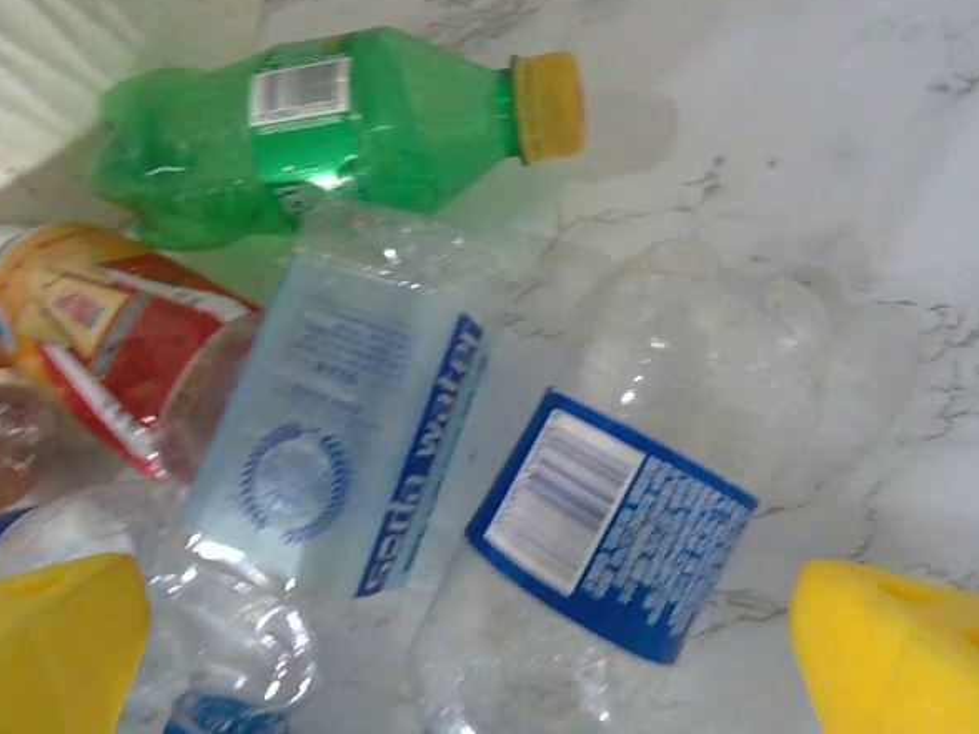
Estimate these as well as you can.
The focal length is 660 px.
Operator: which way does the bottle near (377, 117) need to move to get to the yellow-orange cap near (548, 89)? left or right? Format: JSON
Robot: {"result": "right"}
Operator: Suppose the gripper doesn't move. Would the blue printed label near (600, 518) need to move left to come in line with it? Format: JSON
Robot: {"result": true}
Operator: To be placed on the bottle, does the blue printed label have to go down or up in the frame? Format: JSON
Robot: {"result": "up"}
